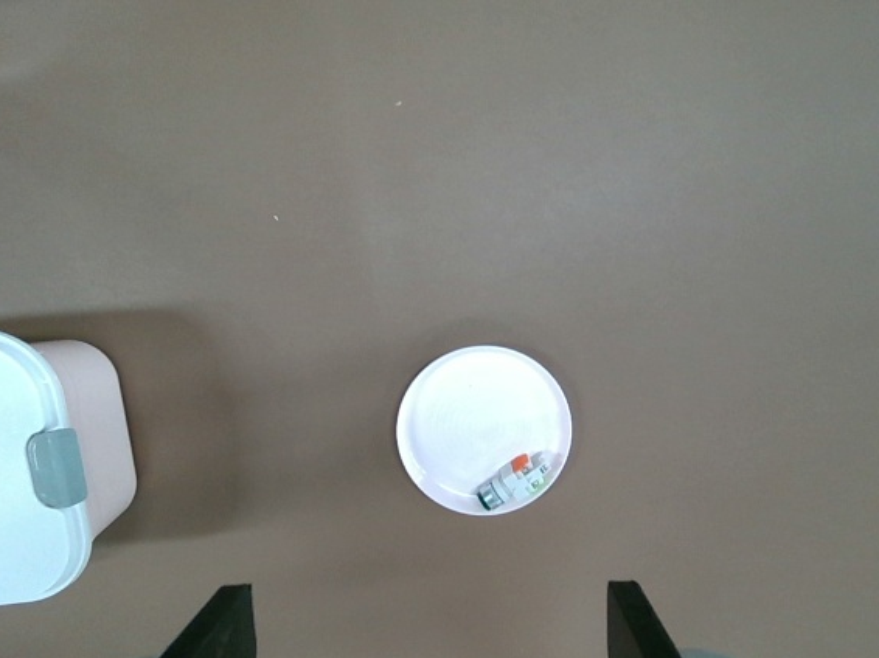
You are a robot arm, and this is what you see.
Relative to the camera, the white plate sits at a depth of 0.645 m.
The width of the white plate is 0.185 m.
